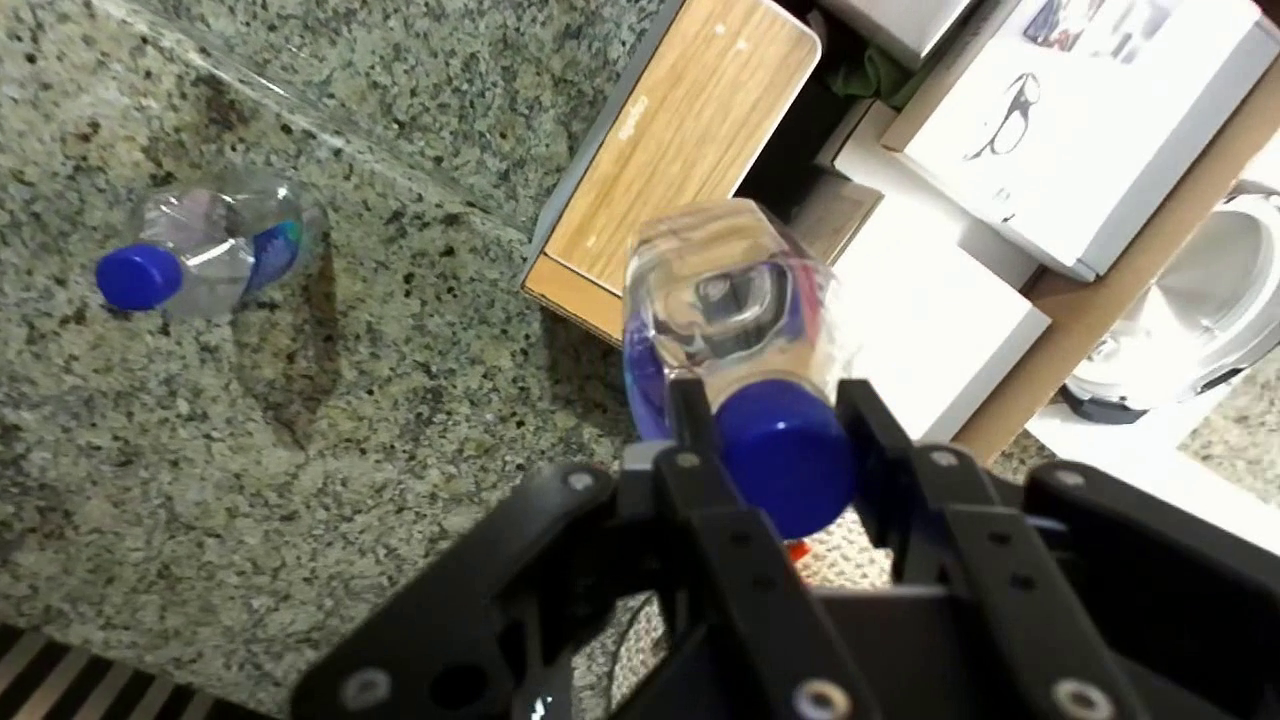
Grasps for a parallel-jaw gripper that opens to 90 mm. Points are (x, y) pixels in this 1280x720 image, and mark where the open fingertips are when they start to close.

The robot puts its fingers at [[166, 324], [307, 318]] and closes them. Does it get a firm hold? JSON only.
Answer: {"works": false, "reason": "slips"}

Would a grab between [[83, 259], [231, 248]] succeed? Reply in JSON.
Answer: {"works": true}

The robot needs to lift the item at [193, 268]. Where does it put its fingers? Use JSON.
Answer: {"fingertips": [[125, 188], [226, 329]]}

